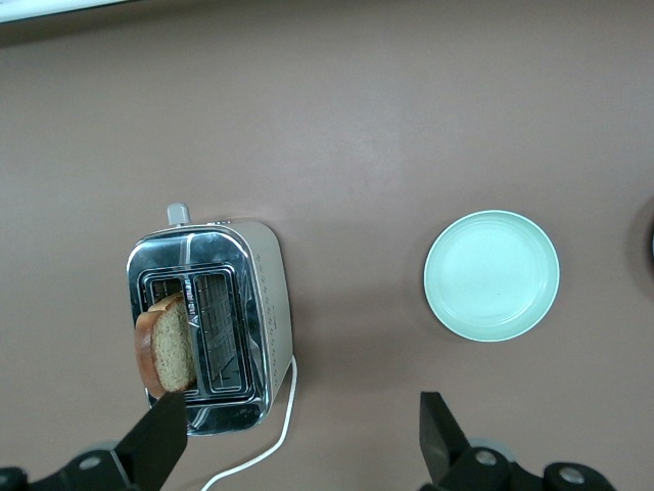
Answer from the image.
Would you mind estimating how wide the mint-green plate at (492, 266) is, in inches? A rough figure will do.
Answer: 8 inches
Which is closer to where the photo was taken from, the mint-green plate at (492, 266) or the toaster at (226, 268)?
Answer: The toaster
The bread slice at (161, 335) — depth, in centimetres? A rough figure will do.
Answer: 43 centimetres
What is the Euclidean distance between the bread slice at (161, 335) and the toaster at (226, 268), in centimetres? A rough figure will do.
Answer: 10 centimetres
